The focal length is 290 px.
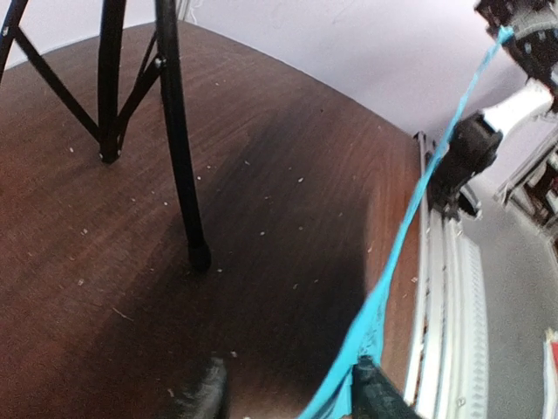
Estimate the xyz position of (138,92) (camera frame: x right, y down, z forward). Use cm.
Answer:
(-9.6, -8.1, 16.3)

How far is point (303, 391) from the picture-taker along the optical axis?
0.660 feet

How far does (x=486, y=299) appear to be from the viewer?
1.152 feet

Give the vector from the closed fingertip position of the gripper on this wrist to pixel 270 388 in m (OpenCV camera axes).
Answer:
(-0.013, 0.074, 0.101)

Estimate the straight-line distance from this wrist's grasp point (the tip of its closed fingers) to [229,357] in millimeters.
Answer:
125

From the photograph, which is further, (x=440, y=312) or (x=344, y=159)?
(x=344, y=159)

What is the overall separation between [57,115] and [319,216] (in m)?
0.351

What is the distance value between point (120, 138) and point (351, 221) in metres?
0.272

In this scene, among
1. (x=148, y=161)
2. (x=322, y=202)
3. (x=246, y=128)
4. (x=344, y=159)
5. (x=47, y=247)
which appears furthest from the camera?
(x=344, y=159)

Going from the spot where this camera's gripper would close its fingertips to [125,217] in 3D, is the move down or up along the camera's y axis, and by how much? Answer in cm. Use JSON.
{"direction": "up", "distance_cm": 5.4}

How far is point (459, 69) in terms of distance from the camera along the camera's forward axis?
1.741ft

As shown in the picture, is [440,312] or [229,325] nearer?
[229,325]

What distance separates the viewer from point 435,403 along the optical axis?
22.6 centimetres

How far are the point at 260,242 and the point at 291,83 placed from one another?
40.4 cm

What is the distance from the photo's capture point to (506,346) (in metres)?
0.307

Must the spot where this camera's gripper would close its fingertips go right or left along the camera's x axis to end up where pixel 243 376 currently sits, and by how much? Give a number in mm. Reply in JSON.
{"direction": "left", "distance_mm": 33}

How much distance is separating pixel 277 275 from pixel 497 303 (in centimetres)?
35.2

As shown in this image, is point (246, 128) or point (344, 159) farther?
point (344, 159)

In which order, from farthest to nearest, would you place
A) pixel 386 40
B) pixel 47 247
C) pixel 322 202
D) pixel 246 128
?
pixel 386 40 → pixel 246 128 → pixel 322 202 → pixel 47 247

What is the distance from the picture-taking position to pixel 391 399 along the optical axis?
64 millimetres

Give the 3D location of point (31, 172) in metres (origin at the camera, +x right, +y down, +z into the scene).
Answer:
(-0.258, -0.047, 0.218)

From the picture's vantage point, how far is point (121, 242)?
22.1 cm

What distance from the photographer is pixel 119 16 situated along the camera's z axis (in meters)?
0.157

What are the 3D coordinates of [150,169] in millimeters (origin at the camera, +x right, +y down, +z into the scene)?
(-142, -51, 281)

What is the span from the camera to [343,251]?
0.311 metres

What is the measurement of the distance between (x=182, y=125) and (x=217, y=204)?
0.419ft

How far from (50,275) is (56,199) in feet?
0.260
